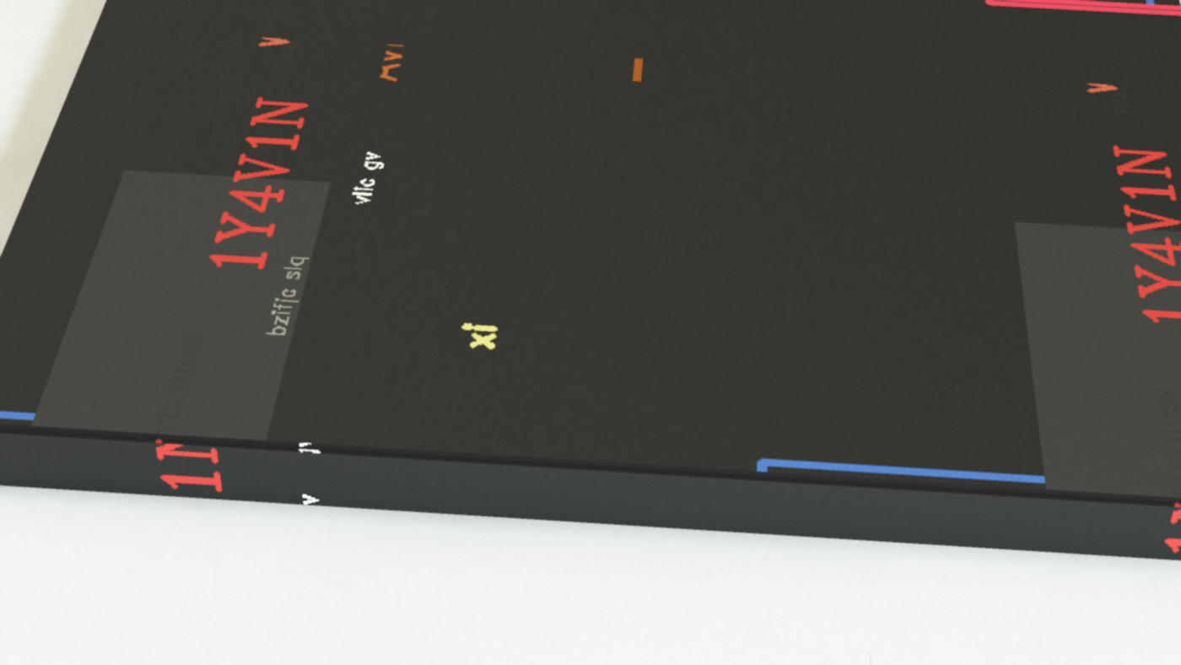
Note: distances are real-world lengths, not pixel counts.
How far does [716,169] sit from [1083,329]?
7.0 cm

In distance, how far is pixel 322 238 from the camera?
0.37 meters

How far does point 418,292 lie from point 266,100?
0.198 feet

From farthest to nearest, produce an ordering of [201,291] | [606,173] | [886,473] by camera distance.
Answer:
[606,173] > [201,291] > [886,473]

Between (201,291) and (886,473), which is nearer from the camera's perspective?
(886,473)

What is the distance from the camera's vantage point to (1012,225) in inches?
14.80

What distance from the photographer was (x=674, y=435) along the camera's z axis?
337mm

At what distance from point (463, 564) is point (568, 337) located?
42 mm

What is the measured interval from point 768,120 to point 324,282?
3.48 inches

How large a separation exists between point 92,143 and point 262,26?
4.5cm

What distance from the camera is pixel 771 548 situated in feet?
1.11

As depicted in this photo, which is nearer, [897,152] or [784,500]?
[784,500]

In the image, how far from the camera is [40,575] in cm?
33.0

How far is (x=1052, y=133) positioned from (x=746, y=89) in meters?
0.06

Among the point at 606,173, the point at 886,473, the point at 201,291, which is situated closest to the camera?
the point at 886,473

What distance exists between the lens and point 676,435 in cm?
33.7

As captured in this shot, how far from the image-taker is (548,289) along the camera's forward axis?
36.1 centimetres

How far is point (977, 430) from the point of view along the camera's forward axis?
33.9 centimetres

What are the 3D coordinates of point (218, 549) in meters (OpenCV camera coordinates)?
(-0.056, 0.033, 0.335)

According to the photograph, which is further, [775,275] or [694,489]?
[775,275]

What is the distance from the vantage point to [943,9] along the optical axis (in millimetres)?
424

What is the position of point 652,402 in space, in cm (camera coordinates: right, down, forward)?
(1.0, 1.1, 34.2)

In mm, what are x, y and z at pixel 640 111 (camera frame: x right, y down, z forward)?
(9, -40, 398)
